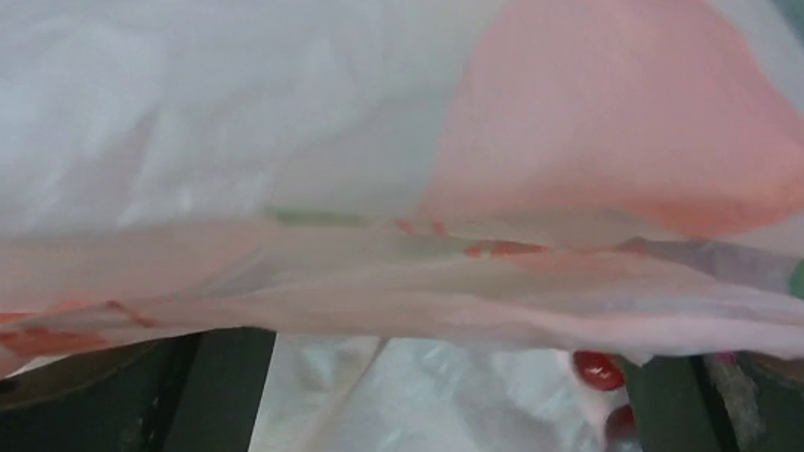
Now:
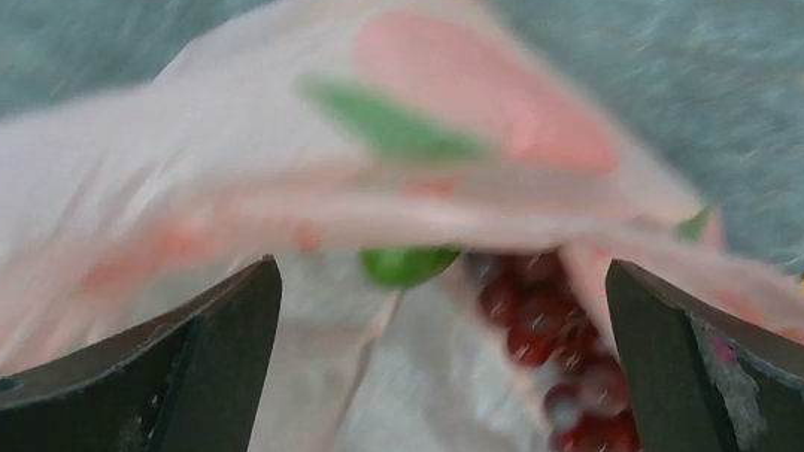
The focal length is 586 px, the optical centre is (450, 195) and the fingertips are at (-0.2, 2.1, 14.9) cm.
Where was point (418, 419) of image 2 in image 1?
[447, 401]
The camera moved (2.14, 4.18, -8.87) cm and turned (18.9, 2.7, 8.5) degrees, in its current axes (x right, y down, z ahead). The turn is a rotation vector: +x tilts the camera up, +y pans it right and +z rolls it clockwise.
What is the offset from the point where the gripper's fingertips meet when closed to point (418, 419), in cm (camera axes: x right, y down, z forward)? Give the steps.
Same point in image 1: (447, 401)
Lens distortion: small
Without the rotation = (447, 401) rotated by (-18.9, -2.7, -8.5) degrees = (469, 656)
Shift in y = 656 - 419 = 237 px
Pixels from centre = 656 - 195 = 461 px
Depth = (focal length × move down - pixels from centre × move ahead) / shift = (586 × 4.18 - 461 × (-8.87)) / 237 = (2449.48 - (-4089.07)) / 237 = 6538.55 / 237 = 27.6 cm
Right of the camera = (x - centre x) × depth / focal length = (418 - 450) × 27.6 / 586 = -1.5 cm
Down from the camera = (y - centre y) × depth / focal length = (419 - 195) × 27.6 / 586 = 10.6 cm
Offset = (right, down, depth) - fingertips = (-1.5, 10.6, 27.6) - (-0.2, 2.1, 14.9) = (-1.3, 8.5, 12.7) cm
If I closed now, would that point be between the fingertips? no
